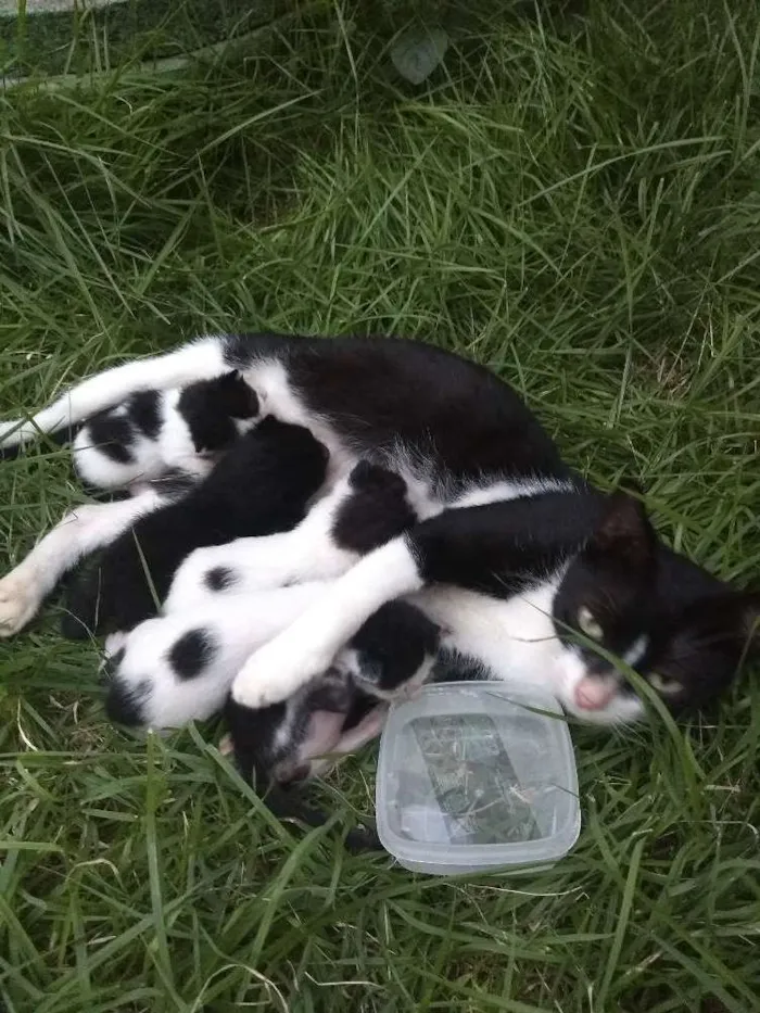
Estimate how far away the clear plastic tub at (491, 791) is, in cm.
66.5
